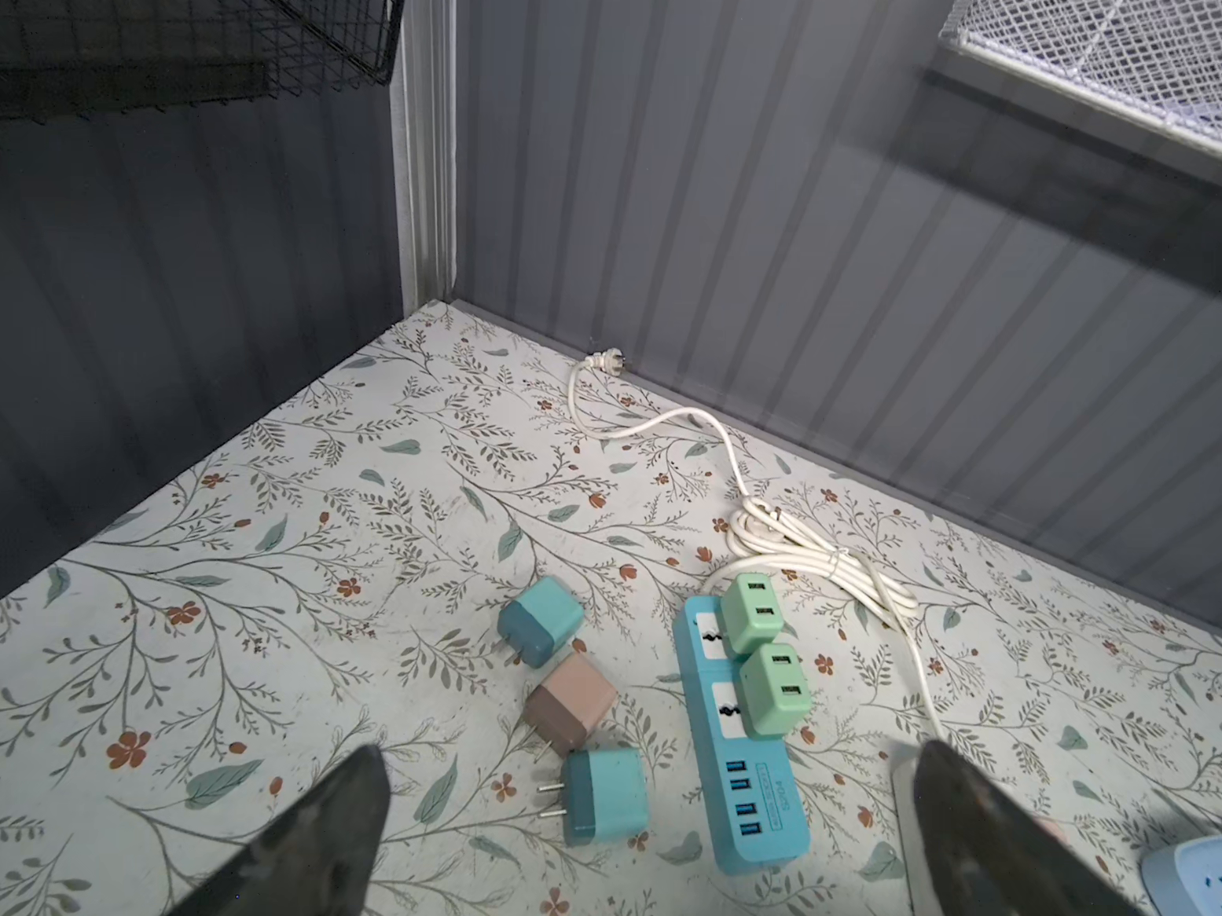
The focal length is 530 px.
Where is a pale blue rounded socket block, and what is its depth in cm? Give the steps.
Position in the image: (541, 617)
Opposite edges: (519, 595), (562, 645)
Size in pixels = sqrt((562 - 519)^2 + (645 - 595)^2) = 66 px
True size ≈ 4.4 cm
Depth = focal length * true size / size in pixels = 530 * 4.4 / 66 = 35.3 cm
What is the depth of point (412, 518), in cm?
41.8
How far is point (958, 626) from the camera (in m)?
0.489
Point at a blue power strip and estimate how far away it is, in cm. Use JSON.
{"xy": [756, 816], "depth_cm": 30.7}
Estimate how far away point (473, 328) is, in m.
0.604
